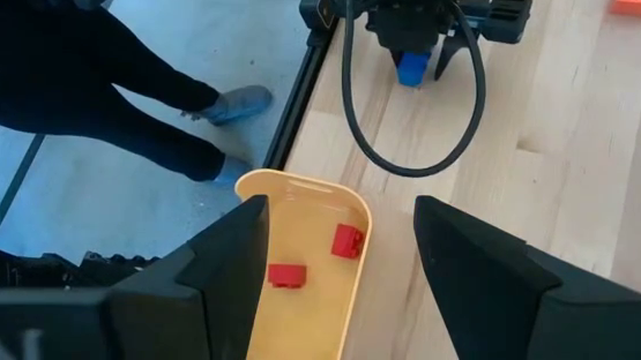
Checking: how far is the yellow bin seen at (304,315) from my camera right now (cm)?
39.5 cm
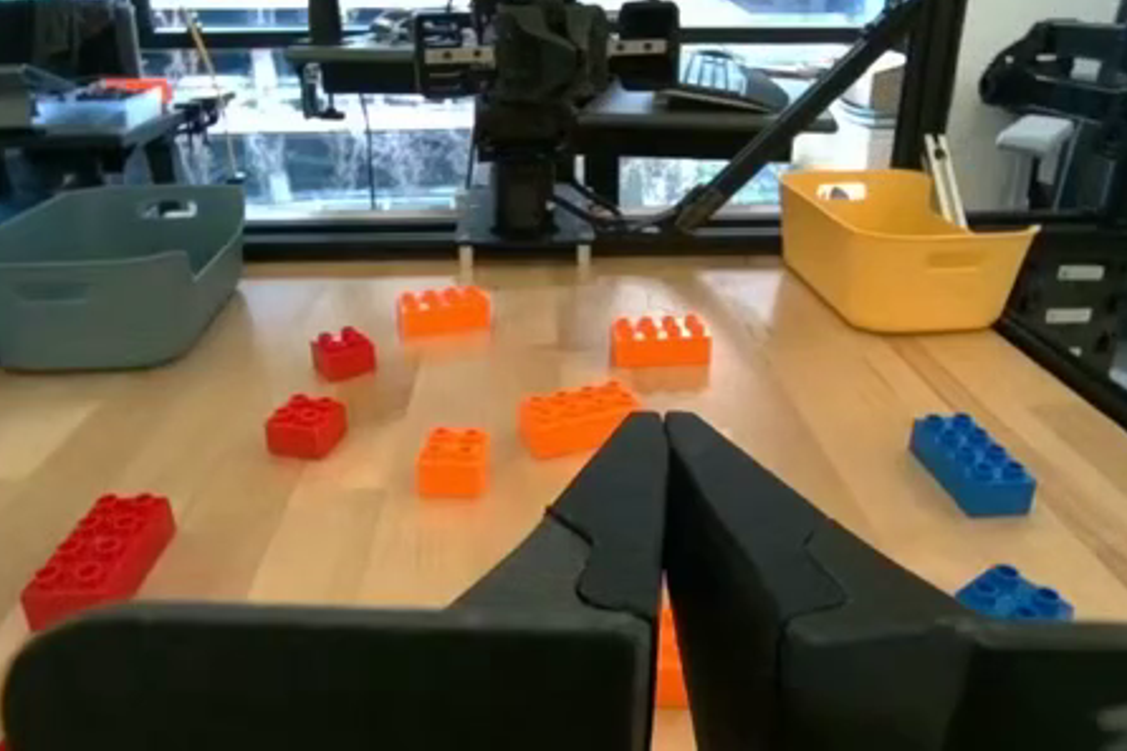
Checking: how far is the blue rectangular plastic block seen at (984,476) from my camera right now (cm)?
39.6 cm
